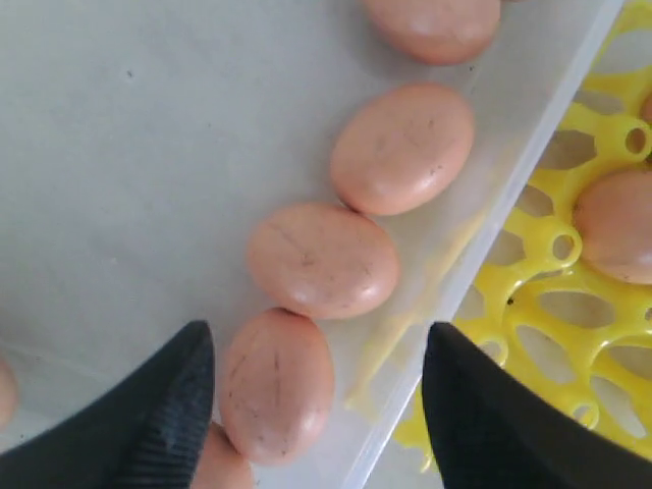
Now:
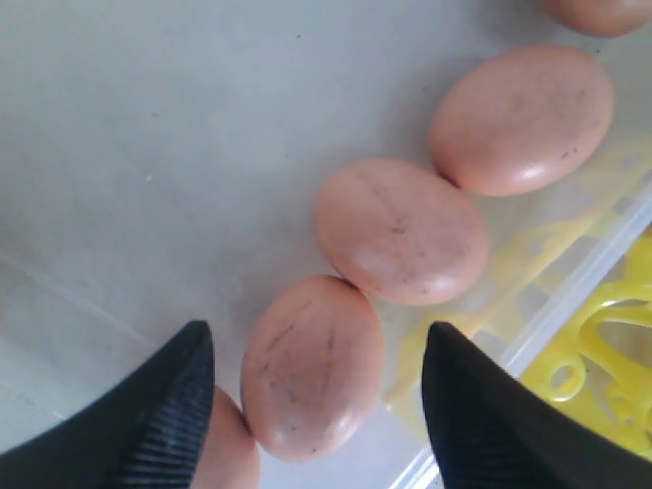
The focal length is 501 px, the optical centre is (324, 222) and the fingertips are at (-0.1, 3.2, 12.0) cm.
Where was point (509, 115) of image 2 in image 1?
[377, 153]
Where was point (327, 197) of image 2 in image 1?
[252, 247]
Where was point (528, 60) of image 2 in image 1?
[386, 105]
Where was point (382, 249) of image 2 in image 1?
[299, 280]
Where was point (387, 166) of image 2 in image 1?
[295, 212]
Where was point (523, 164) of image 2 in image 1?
[400, 187]
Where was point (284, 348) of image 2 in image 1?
[241, 375]
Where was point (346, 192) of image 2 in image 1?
[264, 240]
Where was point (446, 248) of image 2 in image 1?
[352, 267]
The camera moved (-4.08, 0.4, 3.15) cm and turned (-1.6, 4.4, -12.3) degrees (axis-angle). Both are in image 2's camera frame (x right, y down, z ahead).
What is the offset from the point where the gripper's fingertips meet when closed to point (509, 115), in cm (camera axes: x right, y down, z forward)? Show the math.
Match in image 1: (377, 153)
Lens distortion: small
Corrected for the turn = (377, 153) rotated by (1.6, -4.4, 12.3) degrees = (354, 148)
Shift in x = 354 - 509 = -155 px
Pixels from centre = 354 - 324 = 30 px
Depth = (focal length * move right - pixels from centre * move ahead) / shift = (501 * (-4.08) - 30 * 3.15) / (-155) = (-2044.08 - 94.5) / (-155) = -2138.58 / (-155) = 13.8 cm
Right of the camera = (x - centre x) * depth / focal length = (509 - 324) * 13.8 / 501 = 5.1 cm
Down from the camera = (y - centre y) * depth / focal length = (115 - 222) * 13.8 / 501 = -2.9 cm
Offset = (right, down, depth) - fingertips = (5.1, -2.9, 13.8) - (-0.1, 3.2, 12.0) = (5.2, -6.1, 1.8) cm
Is that point where the fingertips would close? no
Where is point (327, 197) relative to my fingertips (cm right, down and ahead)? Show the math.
Match in image 1: (252, 247)
Lens distortion: small
Corrected for the turn = (252, 247) rotated by (1.6, -4.4, 12.3) degrees = (210, 213)
Shift in x = 210 - 327 = -117 px
Pixels from centre = 210 - 324 = -114 px
Depth = (focal length * move right - pixels from centre * move ahead) / shift = (501 * (-4.08) - (-114) * 3.15) / (-117) = (-2044.08 - (-359.1)) / (-117) = -1684.98 / (-117) = 14.4 cm
Right of the camera = (x - centre x) * depth / focal length = (327 - 324) * 14.4 / 501 = 0.1 cm
Down from the camera = (y - centre y) * depth / focal length = (197 - 222) * 14.4 / 501 = -0.7 cm
Offset = (right, down, depth) - fingertips = (0.1, -0.7, 14.4) - (-0.1, 3.2, 12.0) = (0.2, -3.9, 2.4) cm
Is that point where the fingertips would close? no
